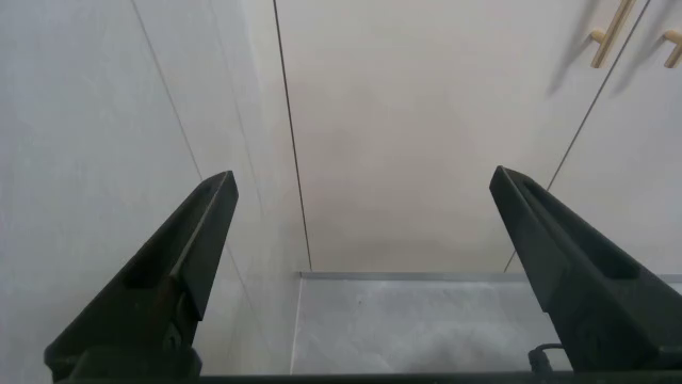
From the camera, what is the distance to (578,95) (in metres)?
0.432

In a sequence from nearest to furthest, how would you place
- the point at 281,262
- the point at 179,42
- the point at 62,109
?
the point at 62,109 → the point at 179,42 → the point at 281,262

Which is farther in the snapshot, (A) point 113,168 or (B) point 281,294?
(B) point 281,294

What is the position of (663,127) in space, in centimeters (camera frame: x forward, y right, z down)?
(48.6, 46.1, -9.9)

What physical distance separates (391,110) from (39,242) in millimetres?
390

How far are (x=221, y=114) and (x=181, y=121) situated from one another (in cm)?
7.3

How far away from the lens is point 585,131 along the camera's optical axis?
0.478 metres

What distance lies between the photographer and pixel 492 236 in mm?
637

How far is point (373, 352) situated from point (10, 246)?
69.9 centimetres

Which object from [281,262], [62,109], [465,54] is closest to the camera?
[62,109]

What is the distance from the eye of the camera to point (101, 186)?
16.1cm

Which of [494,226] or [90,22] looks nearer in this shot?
[90,22]

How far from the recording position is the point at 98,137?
15.7cm

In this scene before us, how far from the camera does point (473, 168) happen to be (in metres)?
0.518

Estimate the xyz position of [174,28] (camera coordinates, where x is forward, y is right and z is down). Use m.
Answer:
(0.218, -0.106, -0.108)

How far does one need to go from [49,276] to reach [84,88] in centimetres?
8.0

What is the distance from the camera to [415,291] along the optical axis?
32.16 inches

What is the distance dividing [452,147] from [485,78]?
0.106 m

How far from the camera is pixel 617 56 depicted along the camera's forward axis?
1.325 feet

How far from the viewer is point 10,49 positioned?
11.5 centimetres

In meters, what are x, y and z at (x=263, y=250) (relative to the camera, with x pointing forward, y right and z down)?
(0.466, -0.103, 0.072)

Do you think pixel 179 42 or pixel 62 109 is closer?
pixel 62 109

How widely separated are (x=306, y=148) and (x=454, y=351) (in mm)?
537
